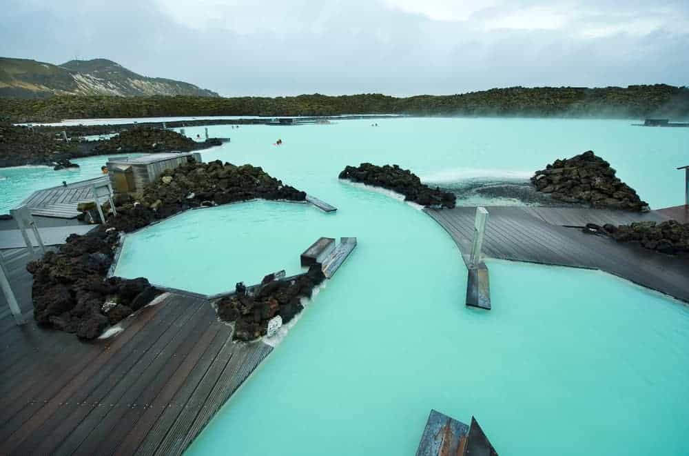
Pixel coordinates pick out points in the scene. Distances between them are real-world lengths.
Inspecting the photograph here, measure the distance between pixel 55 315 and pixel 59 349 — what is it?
563 mm

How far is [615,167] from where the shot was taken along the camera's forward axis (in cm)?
1371

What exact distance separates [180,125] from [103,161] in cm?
1330

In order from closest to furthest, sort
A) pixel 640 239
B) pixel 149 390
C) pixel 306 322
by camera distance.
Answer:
1. pixel 149 390
2. pixel 306 322
3. pixel 640 239

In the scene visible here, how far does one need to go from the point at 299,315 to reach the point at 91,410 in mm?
2092

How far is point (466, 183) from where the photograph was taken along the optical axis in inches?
408

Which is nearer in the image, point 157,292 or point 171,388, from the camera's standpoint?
point 171,388

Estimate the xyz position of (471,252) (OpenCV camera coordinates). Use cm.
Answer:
(203, 40, 494)

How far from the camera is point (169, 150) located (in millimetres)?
15367

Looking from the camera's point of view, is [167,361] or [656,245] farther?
[656,245]

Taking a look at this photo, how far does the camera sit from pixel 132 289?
12.5 feet

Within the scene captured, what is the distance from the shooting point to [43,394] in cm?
262

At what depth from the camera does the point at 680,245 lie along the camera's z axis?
5.08 metres

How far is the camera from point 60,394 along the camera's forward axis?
2615 mm

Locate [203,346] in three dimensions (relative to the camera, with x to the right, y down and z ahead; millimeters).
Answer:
(-1443, 1214, 3172)

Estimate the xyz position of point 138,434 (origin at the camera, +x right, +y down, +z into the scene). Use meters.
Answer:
(-1.53, 1.53, 2.30)

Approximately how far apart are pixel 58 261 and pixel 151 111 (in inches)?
1454

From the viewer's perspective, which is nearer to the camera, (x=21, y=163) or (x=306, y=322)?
(x=306, y=322)

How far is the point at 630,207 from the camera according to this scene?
741 centimetres

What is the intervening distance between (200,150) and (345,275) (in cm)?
1471

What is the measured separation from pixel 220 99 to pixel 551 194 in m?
45.4

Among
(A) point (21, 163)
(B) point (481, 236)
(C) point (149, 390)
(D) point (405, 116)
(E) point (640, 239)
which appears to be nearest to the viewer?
(C) point (149, 390)

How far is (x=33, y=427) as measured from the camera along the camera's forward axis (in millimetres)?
2346
